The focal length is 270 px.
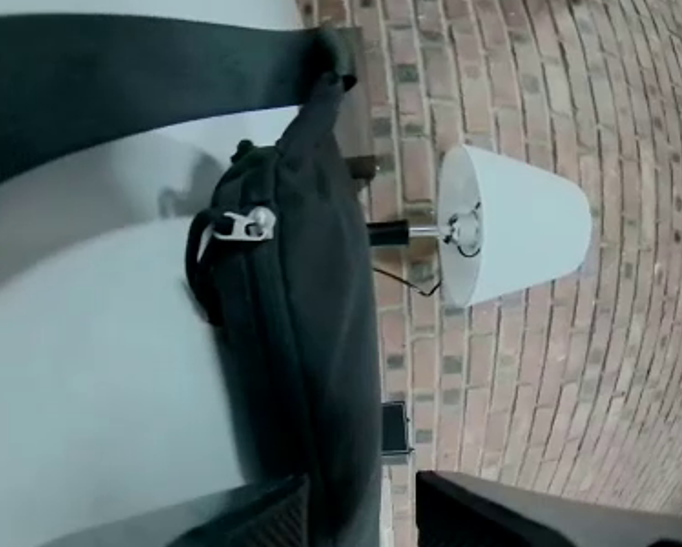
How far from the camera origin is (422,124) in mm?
468

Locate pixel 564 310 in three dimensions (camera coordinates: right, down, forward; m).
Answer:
(0.453, 0.054, 0.461)

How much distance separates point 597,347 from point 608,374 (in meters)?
0.09

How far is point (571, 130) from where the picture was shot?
429mm

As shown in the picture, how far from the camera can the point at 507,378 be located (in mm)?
488

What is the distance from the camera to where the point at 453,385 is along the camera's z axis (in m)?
0.50

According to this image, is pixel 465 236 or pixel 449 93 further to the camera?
pixel 449 93

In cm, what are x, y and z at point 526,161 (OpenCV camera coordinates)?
(33.0, -22.2, 44.9)

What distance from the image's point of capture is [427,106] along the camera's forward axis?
1.520 feet

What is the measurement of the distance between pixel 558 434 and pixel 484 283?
564mm

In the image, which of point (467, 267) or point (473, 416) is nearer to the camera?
point (467, 267)

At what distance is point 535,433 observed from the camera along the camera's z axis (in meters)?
0.49

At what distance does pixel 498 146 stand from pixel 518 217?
27.0 cm

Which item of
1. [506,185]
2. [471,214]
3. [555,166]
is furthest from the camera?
[555,166]

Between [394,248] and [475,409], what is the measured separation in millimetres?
385

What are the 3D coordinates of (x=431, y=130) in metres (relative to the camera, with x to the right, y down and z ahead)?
(0.152, -0.257, 0.467)

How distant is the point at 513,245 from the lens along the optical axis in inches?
10.67

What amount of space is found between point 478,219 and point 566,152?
313mm

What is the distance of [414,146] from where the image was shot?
473mm

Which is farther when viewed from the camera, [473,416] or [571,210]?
[473,416]

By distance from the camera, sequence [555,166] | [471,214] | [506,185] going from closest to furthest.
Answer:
[506,185] → [471,214] → [555,166]

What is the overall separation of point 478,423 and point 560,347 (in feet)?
0.82

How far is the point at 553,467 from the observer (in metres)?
0.49
